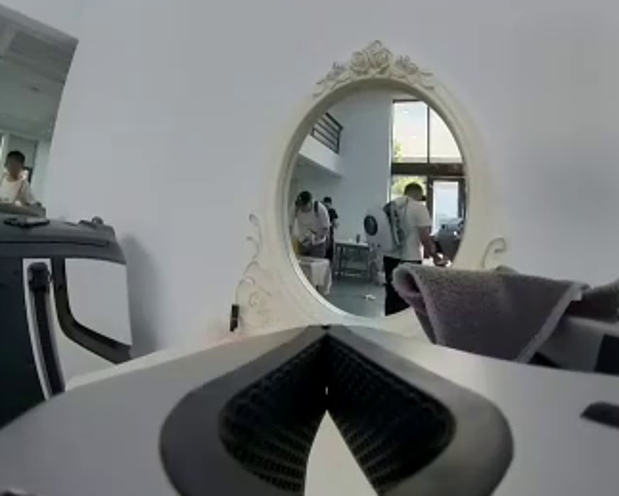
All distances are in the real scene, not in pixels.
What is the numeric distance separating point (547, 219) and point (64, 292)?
44.89 inches

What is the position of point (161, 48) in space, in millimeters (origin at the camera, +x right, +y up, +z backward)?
(-663, 837, -996)

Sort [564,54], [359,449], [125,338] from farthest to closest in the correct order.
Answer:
1. [125,338]
2. [564,54]
3. [359,449]

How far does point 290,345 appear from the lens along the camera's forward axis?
0.335 ft

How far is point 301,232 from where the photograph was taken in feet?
2.541

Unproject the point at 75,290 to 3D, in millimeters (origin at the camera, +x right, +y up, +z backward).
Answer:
(-639, -140, -694)

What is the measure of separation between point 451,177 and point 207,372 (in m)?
0.636

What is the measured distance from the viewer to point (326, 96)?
65.6cm

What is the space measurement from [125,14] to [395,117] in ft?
5.812

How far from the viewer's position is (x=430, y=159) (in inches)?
23.84

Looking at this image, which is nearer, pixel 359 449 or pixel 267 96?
pixel 359 449

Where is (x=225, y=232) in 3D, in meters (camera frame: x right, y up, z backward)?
(-0.248, 0.041, -0.839)

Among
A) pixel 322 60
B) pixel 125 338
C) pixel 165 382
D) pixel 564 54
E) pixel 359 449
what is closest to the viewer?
pixel 165 382

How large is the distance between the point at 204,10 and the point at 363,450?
1337mm

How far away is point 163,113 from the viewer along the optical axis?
3.189 ft

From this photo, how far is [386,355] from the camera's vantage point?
0.295 feet

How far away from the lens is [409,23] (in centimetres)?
54.3

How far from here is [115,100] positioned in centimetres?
116.9

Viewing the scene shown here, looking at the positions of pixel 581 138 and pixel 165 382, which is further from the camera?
pixel 581 138

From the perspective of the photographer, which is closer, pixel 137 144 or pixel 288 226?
pixel 288 226

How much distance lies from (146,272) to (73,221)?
2.665 feet

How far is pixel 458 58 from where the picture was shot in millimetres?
505

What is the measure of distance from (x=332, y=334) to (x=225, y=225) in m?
0.781
